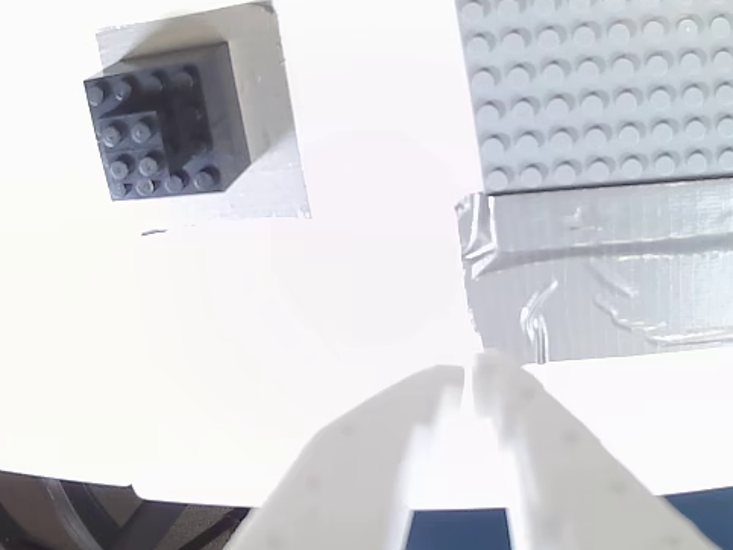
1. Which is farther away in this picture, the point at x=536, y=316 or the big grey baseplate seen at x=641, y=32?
point at x=536, y=316
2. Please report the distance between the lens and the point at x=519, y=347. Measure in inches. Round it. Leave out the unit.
9
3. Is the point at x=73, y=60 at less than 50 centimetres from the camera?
yes
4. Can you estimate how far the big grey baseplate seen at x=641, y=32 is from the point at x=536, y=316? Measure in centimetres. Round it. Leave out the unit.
8
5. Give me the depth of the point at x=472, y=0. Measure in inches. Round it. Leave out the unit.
7
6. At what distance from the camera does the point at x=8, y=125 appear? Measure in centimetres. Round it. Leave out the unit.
23
